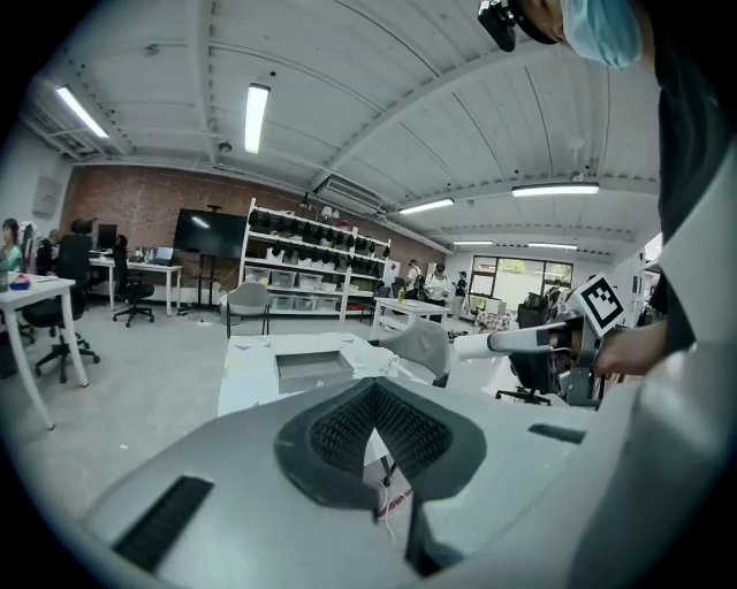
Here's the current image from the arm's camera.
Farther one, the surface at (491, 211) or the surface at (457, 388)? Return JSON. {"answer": "surface at (491, 211)"}
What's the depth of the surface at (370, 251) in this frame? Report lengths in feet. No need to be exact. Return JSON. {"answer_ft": 13}
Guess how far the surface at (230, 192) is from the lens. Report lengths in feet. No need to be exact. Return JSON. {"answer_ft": 8}
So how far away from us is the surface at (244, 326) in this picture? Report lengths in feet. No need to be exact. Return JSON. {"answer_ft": 8}
